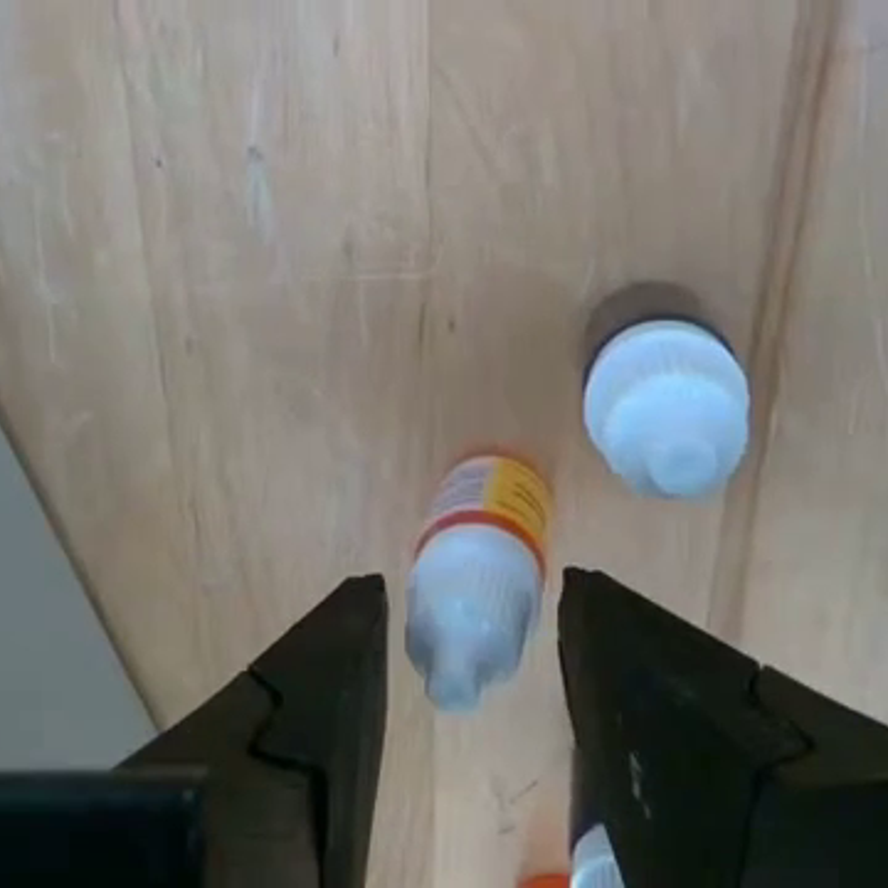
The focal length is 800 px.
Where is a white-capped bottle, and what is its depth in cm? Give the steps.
Position in the image: (669, 408)
Edges: (583, 408), (748, 408)
Span in pixels = 748 - 583 = 165 px
Actual span ≈ 1.7 cm
Distance from the camera = focal length * actual span / span in pixels = 800 * 1.7 / 165 = 8.2 cm
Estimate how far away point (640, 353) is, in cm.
8.7
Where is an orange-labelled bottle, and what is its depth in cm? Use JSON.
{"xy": [472, 580], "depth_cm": 9.6}
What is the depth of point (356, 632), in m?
0.08
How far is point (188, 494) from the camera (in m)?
0.14
